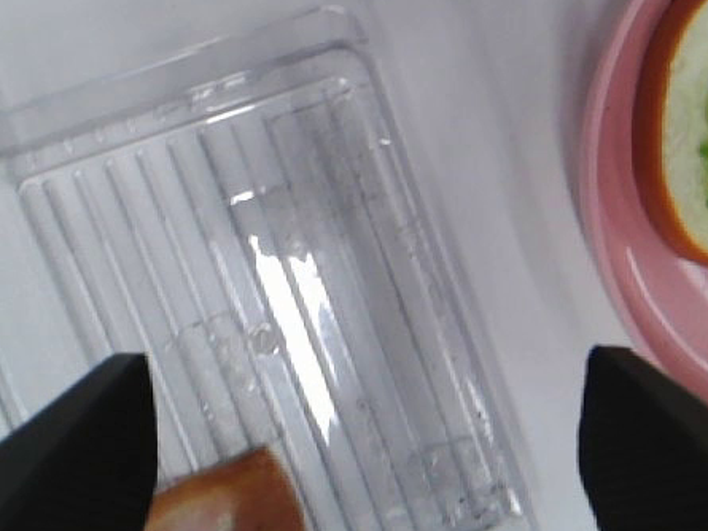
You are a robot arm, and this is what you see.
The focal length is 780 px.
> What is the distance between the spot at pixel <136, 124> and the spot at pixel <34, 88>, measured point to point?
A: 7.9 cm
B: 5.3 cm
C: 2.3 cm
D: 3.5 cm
D: 3.5 cm
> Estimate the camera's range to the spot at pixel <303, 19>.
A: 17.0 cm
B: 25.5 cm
B: 25.5 cm
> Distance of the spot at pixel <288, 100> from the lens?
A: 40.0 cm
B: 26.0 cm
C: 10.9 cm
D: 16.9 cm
B: 26.0 cm
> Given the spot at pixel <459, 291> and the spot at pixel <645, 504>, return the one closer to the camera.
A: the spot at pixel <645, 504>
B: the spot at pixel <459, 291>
A: the spot at pixel <645, 504>
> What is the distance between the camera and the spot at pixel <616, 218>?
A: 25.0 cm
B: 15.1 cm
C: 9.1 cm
A: 25.0 cm
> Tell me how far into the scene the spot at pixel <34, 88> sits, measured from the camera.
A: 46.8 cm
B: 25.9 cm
B: 25.9 cm
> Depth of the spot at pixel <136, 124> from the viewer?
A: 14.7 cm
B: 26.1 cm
B: 26.1 cm
